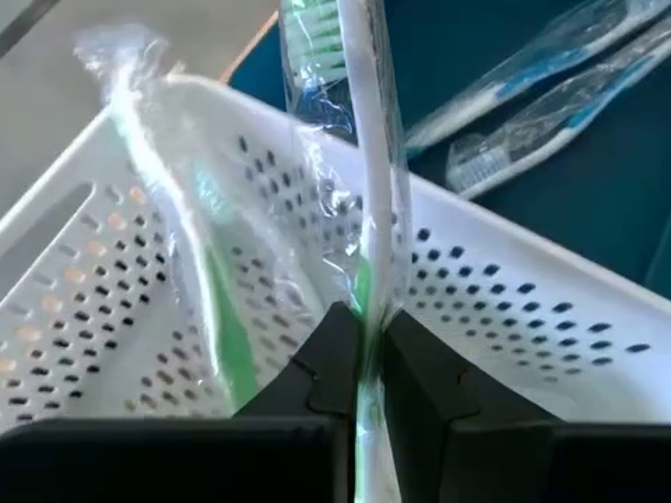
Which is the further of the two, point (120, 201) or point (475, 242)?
point (120, 201)

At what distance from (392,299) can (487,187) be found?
0.11 meters

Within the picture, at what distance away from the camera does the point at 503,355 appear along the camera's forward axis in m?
0.17

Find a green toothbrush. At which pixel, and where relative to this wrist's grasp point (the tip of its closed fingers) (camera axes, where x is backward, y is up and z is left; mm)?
(376, 182), offset (-1, 37, -2)

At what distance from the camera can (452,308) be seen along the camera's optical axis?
0.16 metres

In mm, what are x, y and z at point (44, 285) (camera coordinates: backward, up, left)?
(-129, -10, 85)

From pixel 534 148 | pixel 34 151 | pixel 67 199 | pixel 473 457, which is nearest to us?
pixel 473 457

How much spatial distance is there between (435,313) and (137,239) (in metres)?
0.11

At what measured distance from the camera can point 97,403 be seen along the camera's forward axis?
6.67 inches

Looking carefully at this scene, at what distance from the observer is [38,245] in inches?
5.03

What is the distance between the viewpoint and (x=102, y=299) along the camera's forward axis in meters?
0.16

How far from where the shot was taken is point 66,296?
140mm

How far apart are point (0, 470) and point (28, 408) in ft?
0.46

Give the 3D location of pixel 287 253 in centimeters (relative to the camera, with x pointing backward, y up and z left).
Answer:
(-13.4, -0.1, 1.4)

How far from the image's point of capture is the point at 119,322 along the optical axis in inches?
6.81

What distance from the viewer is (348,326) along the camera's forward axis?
0.301 feet

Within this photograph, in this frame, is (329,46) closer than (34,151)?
Yes
